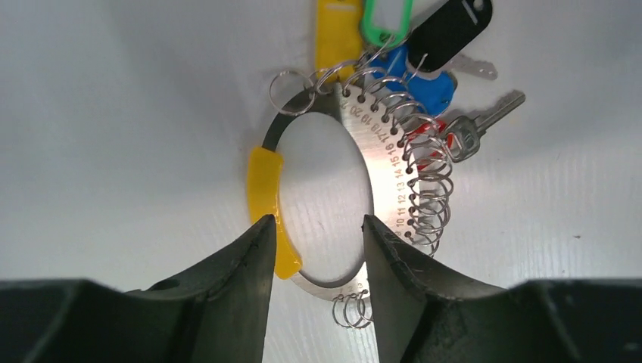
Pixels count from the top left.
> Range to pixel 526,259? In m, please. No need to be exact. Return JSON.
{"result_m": 0.22}
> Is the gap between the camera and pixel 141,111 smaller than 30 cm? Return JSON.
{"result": true}
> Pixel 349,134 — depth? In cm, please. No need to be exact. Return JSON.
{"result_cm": 17}
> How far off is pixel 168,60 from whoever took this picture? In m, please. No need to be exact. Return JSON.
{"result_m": 0.15}
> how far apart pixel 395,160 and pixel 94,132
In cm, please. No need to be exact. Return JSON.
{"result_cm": 15}
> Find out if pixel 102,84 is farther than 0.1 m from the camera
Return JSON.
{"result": true}
